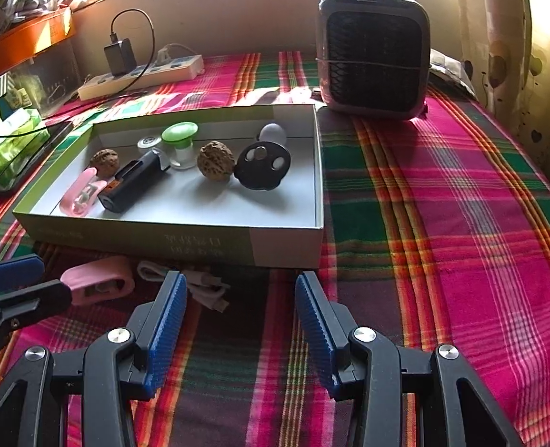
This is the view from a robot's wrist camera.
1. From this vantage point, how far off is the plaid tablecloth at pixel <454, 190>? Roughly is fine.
0.21 meters.
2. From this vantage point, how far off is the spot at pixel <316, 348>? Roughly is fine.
0.09 meters.
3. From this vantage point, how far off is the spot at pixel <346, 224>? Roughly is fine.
0.19 meters.
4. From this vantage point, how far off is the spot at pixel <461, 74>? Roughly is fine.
0.34 meters.
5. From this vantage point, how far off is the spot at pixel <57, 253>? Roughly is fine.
0.19 meters.
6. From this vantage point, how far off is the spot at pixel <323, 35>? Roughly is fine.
0.24 meters.
